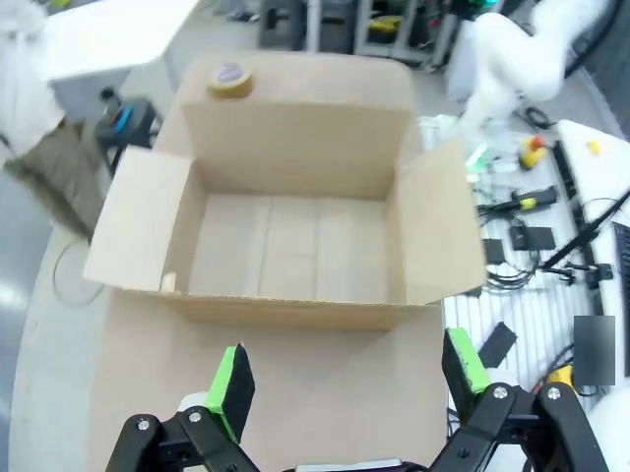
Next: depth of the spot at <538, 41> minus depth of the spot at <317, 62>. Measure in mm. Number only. -326
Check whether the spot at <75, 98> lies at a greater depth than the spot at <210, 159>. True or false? true
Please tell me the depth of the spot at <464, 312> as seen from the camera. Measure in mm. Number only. 730
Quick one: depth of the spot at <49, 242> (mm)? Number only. 1559
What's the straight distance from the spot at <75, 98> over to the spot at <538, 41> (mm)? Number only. 2113
